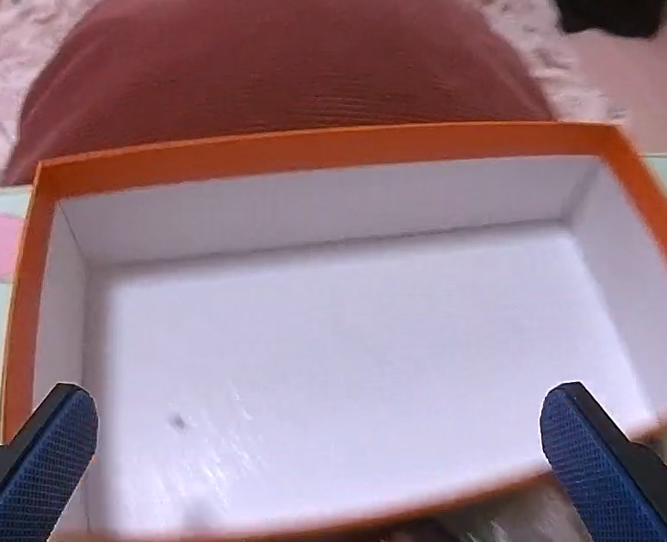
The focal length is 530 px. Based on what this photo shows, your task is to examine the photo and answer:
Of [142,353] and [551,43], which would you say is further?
[551,43]

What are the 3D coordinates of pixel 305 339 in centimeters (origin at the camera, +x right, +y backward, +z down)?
(-1.1, -21.1, 2.7)

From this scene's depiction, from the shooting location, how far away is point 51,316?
16.7 centimetres

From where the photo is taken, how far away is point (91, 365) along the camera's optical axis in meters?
0.194

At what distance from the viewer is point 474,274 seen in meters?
0.232

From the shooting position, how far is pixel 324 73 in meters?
0.256

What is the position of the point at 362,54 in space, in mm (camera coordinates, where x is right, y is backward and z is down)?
(16, -265, -113)

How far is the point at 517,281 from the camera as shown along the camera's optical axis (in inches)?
9.11

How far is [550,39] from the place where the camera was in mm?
685

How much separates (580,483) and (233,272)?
165mm

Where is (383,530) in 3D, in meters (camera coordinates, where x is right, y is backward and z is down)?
(0.015, -0.146, 0.078)

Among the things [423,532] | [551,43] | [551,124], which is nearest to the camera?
[423,532]

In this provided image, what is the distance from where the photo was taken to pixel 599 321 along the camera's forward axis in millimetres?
223

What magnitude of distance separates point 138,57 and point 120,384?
0.180 metres

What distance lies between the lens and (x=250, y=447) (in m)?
0.185

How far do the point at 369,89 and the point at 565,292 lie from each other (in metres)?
0.136

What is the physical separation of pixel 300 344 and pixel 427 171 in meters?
0.085

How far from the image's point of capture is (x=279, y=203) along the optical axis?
8.16 inches

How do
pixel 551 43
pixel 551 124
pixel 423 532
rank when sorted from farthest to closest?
pixel 551 43, pixel 551 124, pixel 423 532

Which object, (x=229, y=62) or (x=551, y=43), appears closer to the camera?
(x=229, y=62)

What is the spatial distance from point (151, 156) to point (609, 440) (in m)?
0.163

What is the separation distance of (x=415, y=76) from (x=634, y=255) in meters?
0.141
